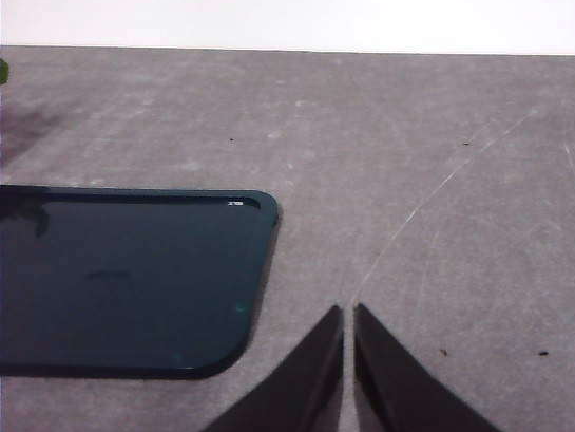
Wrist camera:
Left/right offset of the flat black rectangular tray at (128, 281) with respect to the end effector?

Left 0.13 metres.

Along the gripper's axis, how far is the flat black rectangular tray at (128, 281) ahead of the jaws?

About 0.15 metres.

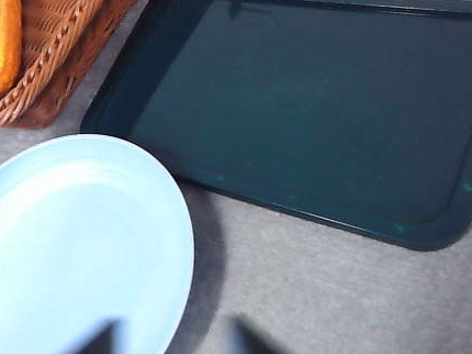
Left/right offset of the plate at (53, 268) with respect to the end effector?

Left 0.08 metres.

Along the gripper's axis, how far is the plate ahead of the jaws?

About 0.20 metres.

